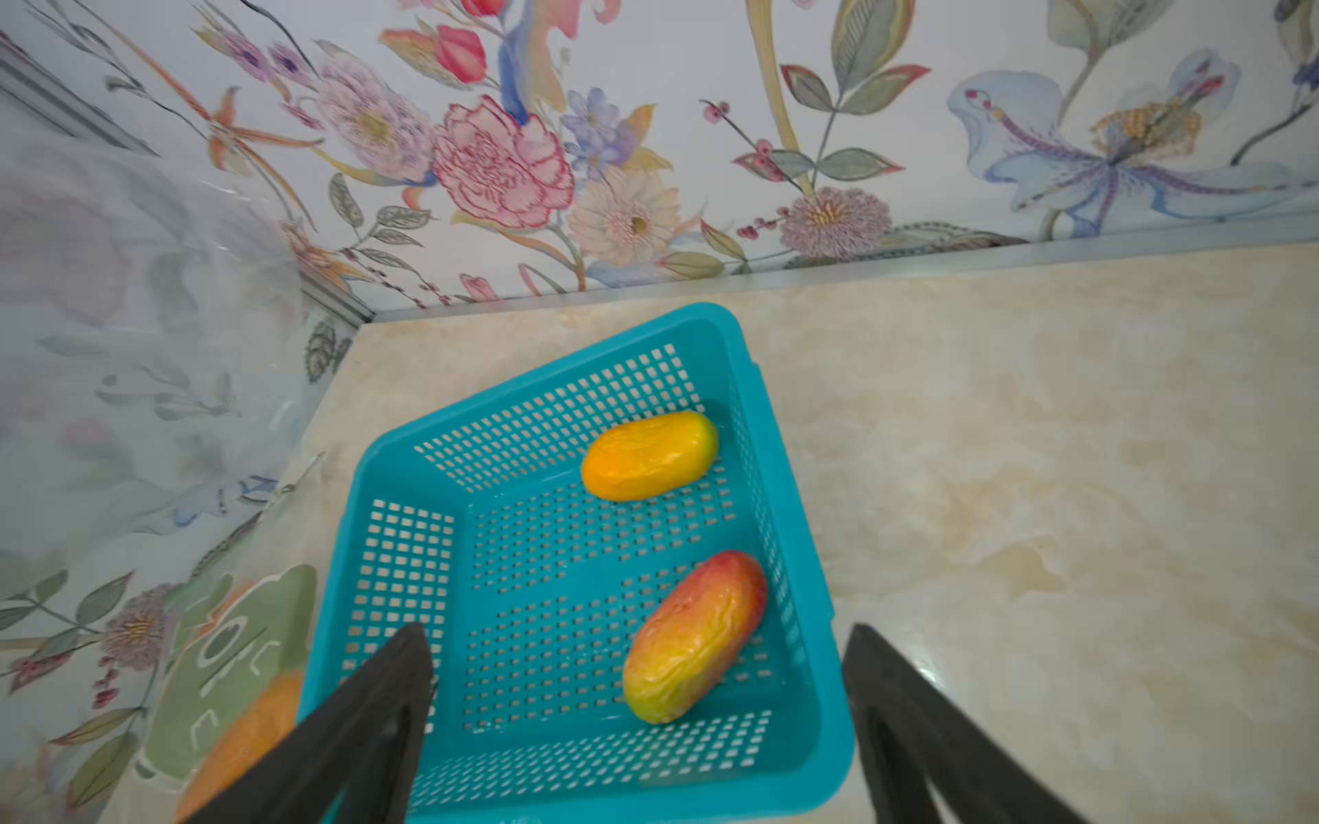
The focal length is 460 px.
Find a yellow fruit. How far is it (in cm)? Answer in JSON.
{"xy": [657, 453], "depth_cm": 34.4}
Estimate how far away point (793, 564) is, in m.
0.226
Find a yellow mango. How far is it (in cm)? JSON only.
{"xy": [693, 636], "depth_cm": 27.8}
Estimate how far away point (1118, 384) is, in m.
0.294
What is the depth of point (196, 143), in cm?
48.5
